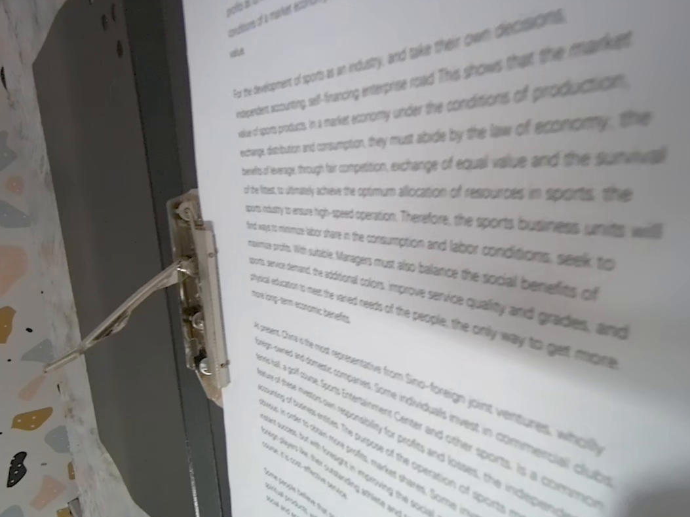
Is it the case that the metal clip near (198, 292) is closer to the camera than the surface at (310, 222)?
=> no
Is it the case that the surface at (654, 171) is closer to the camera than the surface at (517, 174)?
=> yes
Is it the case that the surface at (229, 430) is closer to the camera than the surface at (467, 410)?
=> no
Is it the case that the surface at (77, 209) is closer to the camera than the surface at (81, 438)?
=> yes
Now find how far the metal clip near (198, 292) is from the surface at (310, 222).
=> approx. 8.8 cm
